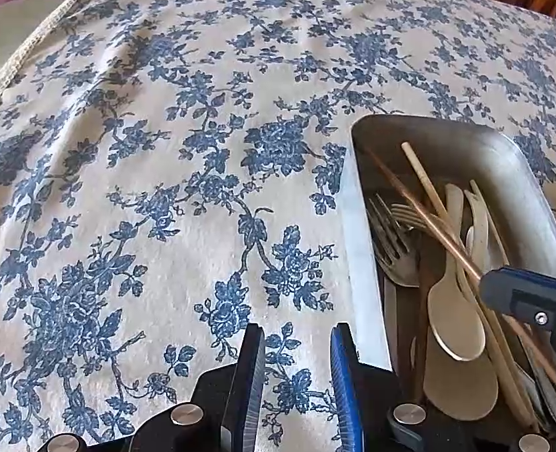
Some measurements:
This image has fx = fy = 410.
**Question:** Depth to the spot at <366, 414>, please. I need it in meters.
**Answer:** 0.083

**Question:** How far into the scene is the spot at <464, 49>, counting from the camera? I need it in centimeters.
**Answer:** 44.5

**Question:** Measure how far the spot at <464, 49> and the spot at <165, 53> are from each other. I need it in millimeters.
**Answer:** 358

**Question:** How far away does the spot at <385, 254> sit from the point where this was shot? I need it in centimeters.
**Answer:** 23.5

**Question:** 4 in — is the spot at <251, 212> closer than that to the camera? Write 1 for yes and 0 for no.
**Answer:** 0

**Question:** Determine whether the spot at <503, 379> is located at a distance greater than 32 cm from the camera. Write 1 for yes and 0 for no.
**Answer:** 0

